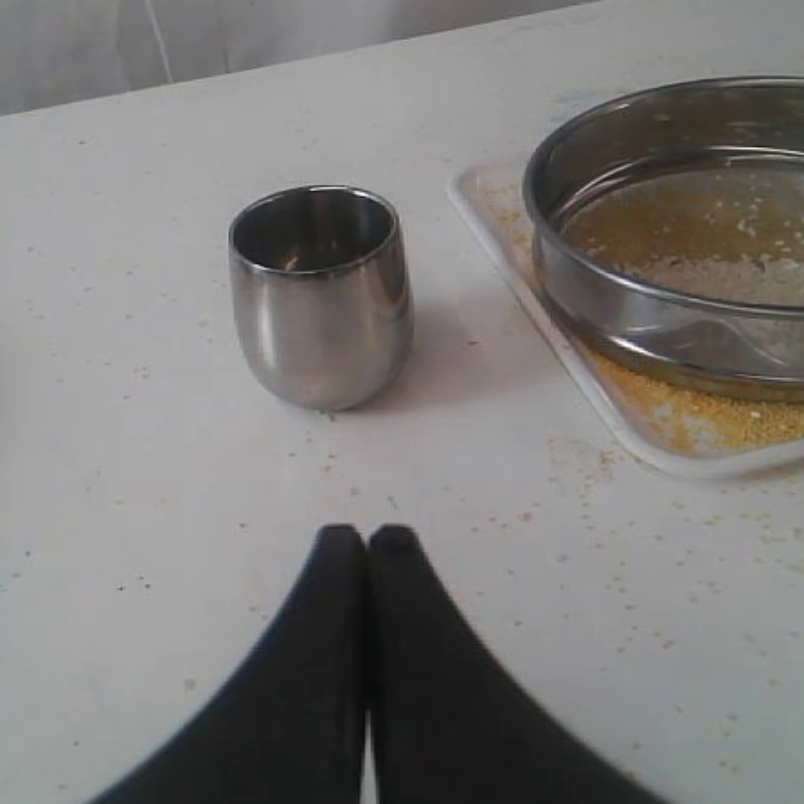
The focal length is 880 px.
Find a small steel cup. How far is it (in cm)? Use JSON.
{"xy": [317, 294], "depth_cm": 32.1}
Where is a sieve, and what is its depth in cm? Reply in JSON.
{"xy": [743, 232], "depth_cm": 44.1}
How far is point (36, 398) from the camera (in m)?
0.396
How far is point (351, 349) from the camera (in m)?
0.339
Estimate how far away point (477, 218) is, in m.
0.483
